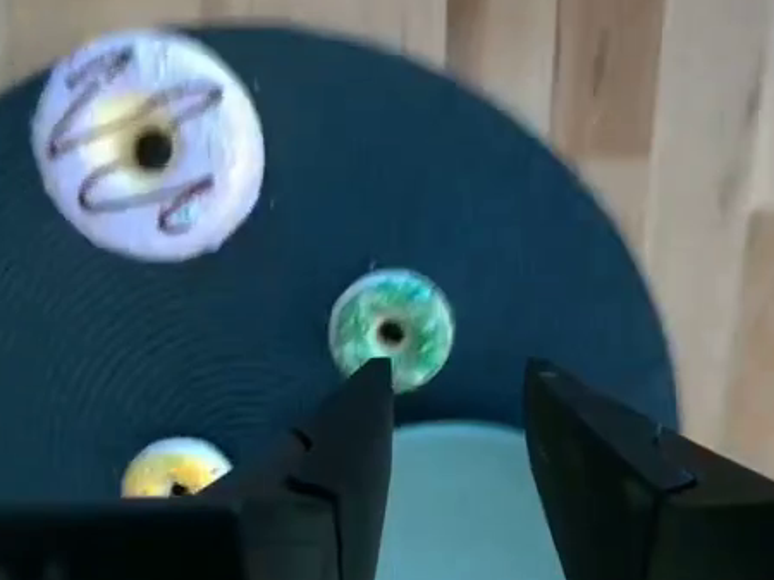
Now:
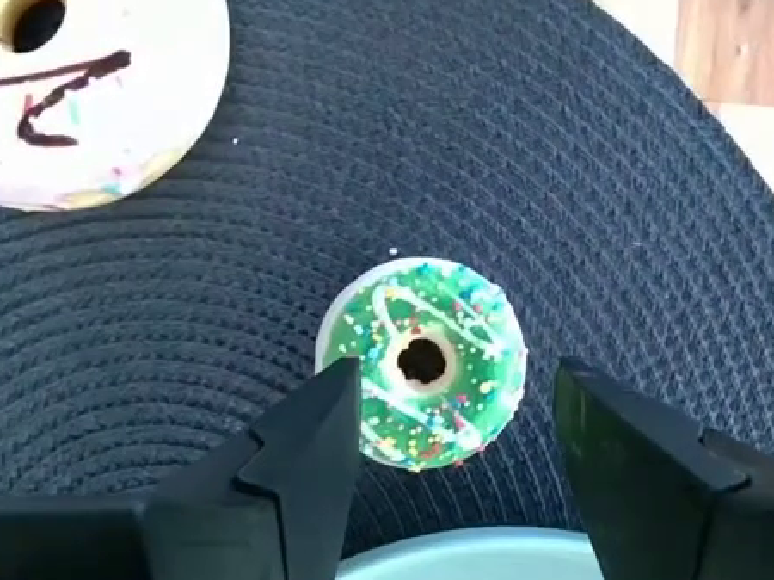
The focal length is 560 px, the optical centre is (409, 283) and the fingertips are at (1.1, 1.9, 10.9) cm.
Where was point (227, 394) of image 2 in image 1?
[278, 353]
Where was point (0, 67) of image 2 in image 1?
[145, 191]
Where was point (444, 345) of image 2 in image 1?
[398, 325]
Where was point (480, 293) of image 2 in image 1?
[419, 296]
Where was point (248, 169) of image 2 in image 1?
[279, 225]
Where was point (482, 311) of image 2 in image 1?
[418, 306]
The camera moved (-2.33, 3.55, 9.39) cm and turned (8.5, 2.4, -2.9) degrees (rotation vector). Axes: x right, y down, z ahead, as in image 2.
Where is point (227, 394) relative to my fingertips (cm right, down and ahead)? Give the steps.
In image 1: (278, 353)
Lens distortion: small
With the camera's turn undone = (278, 353) rotated by (-8.5, -2.4, 2.9) degrees = (243, 433)
Parallax in y = 433 - 394 = 39 px
Pixels from centre = 433 - 283 = 150 px
Depth = (focal length * move down - pixels from centre * move ahead) / parallax = (560 * 3.55 - 150 * 9.39) / 39 = (1988 - 1408.5) / 39 = 579.5 / 39 = 14.9 cm
Right of the camera = (x - centre x) * depth / focal length = (227 - 409) * 14.9 / 560 = -4.8 cm
Down from the camera = (y - centre y) * depth / focal length = (394 - 283) * 14.9 / 560 = 3.0 cm
From the fingertips = (right, down, depth) - fingertips = (-4.8, 3.0, 14.9) - (1.1, 1.9, 10.9) = (-5.9, 1.1, 4.0) cm
Between the fingers? no
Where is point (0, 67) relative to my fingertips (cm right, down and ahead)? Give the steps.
In image 1: (145, 191)
Lens distortion: small
With the camera's turn undone = (145, 191) rotated by (-8.5, -2.4, 2.9) degrees = (123, 260)
Parallax in y = 260 - 67 = 193 px
Pixels from centre = 260 - 283 = -23 px
Depth = (focal length * move down - pixels from centre * move ahead) / parallax = (560 * 3.55 - (-23) * 9.39) / 193 = (1988 - (-215.97)) / 193 = 2203.97 / 193 = 11.4 cm
Right of the camera = (x - centre x) * depth / focal length = (0 - 409) * 11.4 / 560 = -8.3 cm
Down from the camera = (y - centre y) * depth / focal length = (67 - 283) * 11.4 / 560 = -4.4 cm
From the fingertips = (right, down, depth) - fingertips = (-8.3, -4.4, 11.4) - (1.1, 1.9, 10.9) = (-9.4, -6.3, 0.5) cm
Between the fingers? no
